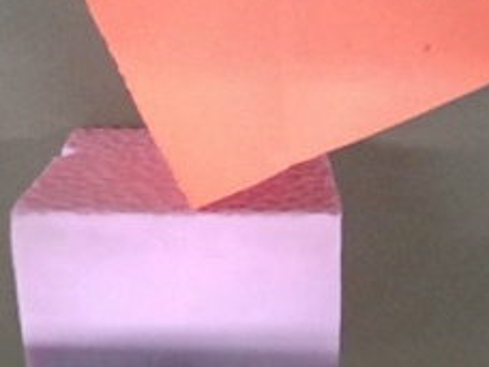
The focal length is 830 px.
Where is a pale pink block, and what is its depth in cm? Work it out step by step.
Pixel: (183, 325)
Edges: (23, 319), (340, 323)
Size in the image = sqrt((340 - 23)^2 + (323 - 319)^2) = 317 px
Actual size: about 5.7 cm
Distance = focal length * actual size / size in the image = 830 * 5.7 / 317 = 14.9 cm
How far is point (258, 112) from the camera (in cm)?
14.0
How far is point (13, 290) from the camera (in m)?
0.22
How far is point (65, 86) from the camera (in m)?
0.20
